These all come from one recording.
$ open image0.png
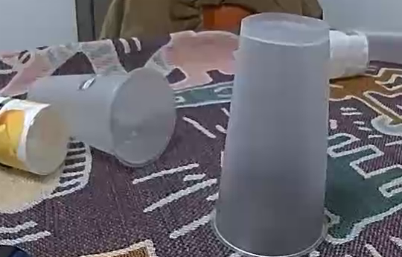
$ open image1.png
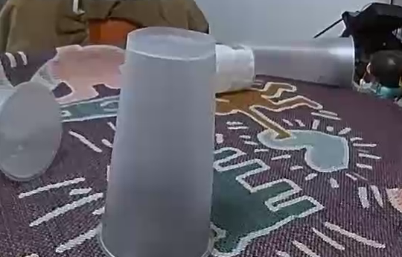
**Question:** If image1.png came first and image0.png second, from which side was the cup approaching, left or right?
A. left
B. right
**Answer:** A

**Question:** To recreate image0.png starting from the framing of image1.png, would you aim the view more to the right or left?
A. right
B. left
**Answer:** B

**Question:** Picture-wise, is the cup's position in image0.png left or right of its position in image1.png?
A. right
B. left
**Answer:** A

